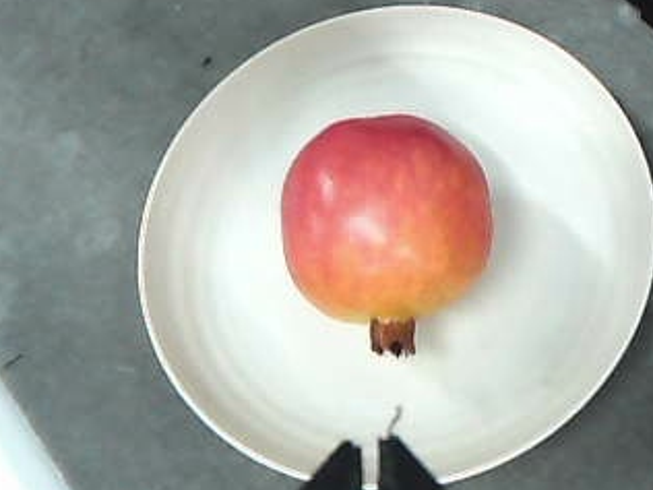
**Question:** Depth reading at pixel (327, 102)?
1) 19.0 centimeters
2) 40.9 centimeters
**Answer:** 2) 40.9 centimeters

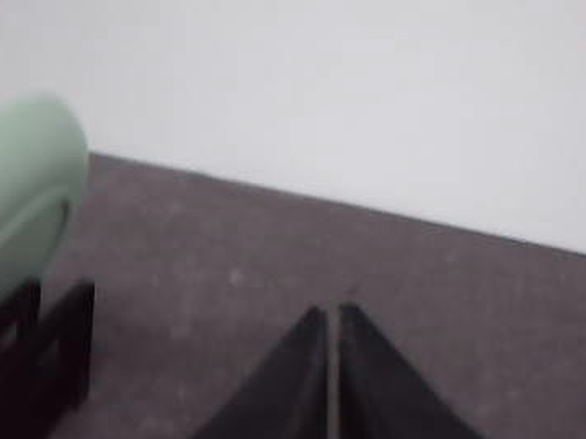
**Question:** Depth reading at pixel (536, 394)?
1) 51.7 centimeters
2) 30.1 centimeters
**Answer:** 1) 51.7 centimeters

